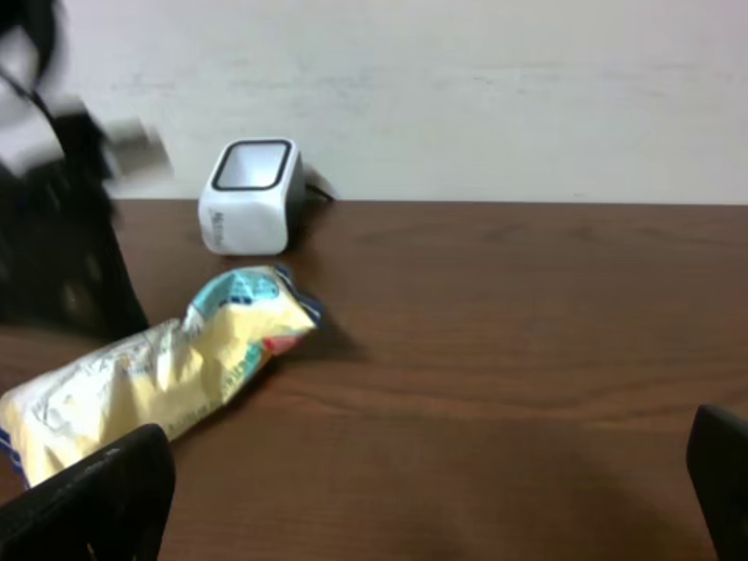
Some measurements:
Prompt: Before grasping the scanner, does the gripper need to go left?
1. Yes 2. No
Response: 1

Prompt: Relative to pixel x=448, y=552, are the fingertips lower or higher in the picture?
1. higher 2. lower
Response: 1

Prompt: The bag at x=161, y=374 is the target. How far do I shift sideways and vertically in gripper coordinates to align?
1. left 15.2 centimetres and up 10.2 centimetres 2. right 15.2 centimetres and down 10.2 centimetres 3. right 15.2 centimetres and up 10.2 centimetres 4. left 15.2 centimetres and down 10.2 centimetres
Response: 4

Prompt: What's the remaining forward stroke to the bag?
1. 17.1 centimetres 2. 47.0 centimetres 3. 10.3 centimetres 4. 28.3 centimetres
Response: 1

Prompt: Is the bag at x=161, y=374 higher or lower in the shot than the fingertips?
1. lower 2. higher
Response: 2

